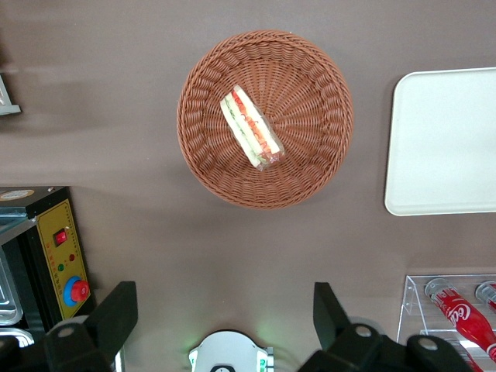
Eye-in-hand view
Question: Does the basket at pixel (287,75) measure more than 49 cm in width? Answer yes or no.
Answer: no

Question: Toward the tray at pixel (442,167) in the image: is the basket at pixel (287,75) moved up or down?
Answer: down

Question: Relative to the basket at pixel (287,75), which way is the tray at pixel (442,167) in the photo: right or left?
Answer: right

